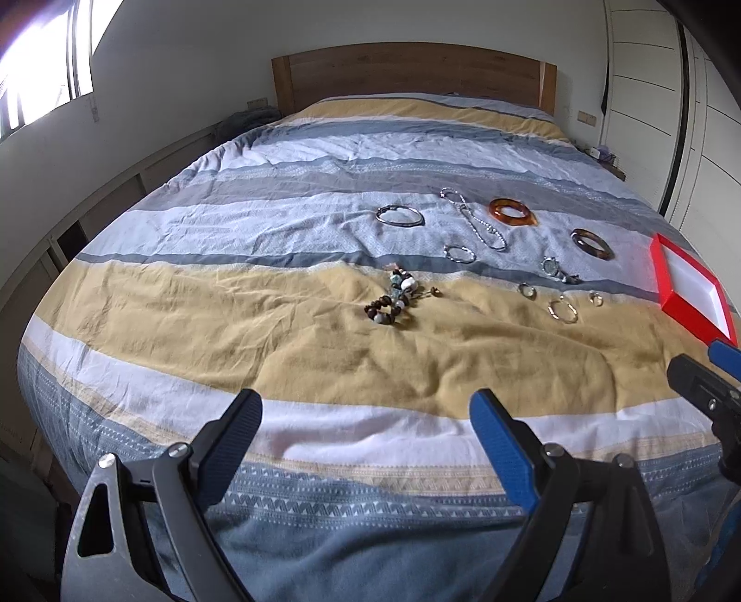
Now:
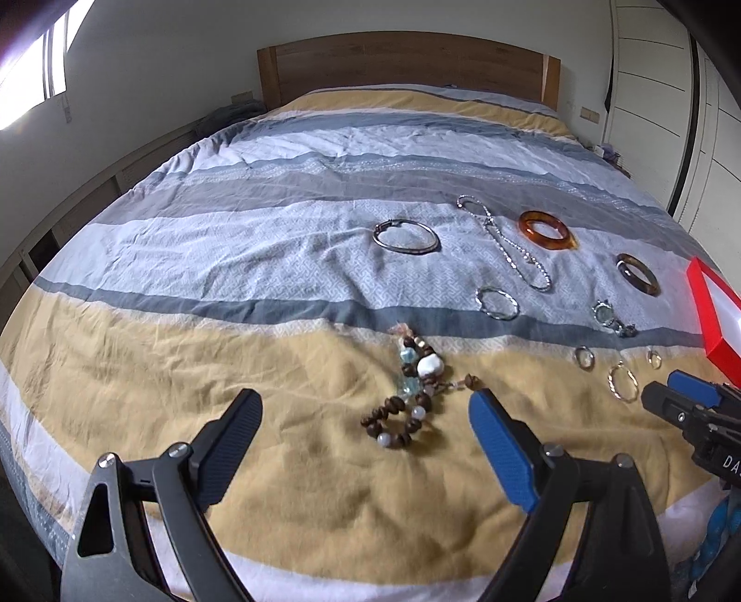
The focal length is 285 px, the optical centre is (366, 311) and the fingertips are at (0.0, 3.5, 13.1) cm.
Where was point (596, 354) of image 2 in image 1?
[538, 289]
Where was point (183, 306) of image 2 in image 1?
[238, 259]
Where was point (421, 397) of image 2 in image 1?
[402, 296]
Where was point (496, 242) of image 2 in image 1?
[466, 219]
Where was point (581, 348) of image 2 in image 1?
[524, 284]
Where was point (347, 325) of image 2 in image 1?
[356, 264]
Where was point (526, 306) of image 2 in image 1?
[482, 257]
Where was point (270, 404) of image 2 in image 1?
[306, 304]
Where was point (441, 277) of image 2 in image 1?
[421, 238]
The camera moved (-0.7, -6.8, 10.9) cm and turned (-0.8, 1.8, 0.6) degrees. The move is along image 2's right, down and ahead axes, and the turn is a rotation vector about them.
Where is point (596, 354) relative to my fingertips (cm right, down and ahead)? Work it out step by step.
Same point in image 1: (538, 289)
Lens distortion: too large to triangulate
Depth ≈ 18.1 cm
Right of the camera ≈ 19.5 cm
Down from the camera ≈ 3.6 cm
Offset = (right, down, depth) − fingertips = (19.5, 3.6, 18.1) − (0.0, 3.5, 13.1) = (19.5, 0.1, 5.0) cm
Between the fingers? no
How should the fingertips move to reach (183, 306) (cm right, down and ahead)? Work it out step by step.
Same point in image 1: (238, 259)
Lens distortion: too large to triangulate
Depth ≈ 23.0 cm
Right of the camera ≈ -17.4 cm
Down from the camera ≈ -0.5 cm
Offset = (right, down, depth) − fingertips = (-17.4, -0.5, 23.0) − (0.0, 3.5, 13.1) = (-17.4, -4.0, 9.9) cm
Between the fingers? no
